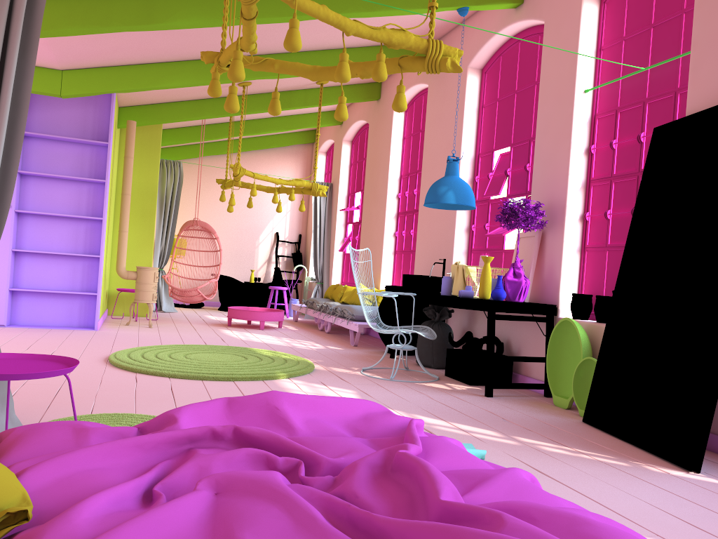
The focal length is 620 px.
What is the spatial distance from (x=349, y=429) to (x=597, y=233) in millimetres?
3848

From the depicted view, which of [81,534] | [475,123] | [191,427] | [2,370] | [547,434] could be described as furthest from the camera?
[475,123]

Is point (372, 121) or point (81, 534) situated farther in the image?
point (372, 121)

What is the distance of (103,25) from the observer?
200 inches

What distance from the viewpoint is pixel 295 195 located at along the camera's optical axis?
1409 centimetres

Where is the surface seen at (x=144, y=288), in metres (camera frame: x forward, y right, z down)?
(8.55, -2.95, 0.17)

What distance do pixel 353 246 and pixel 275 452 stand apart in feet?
32.4

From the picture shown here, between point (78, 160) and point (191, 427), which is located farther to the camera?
point (78, 160)

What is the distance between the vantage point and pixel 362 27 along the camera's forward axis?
3725 millimetres

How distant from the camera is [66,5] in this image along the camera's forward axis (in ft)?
16.4

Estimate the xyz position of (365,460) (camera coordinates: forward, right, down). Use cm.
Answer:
(169, 2, 50)

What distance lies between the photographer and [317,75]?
4.50 m

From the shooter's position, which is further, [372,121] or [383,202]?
[372,121]

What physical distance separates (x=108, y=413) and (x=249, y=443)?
225 centimetres

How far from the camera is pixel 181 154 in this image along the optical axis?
1307 cm

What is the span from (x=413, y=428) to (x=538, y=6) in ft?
17.7

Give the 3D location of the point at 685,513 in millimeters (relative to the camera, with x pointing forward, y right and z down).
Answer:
(2777, 1458, 1056)

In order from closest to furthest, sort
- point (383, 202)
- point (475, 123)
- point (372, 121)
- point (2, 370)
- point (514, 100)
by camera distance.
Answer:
point (2, 370) < point (514, 100) < point (475, 123) < point (383, 202) < point (372, 121)

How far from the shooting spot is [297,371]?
5573mm

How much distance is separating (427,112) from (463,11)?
7.46 feet

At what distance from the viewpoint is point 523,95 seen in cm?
666

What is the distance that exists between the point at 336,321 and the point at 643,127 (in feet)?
16.6

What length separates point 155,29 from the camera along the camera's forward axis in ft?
17.4
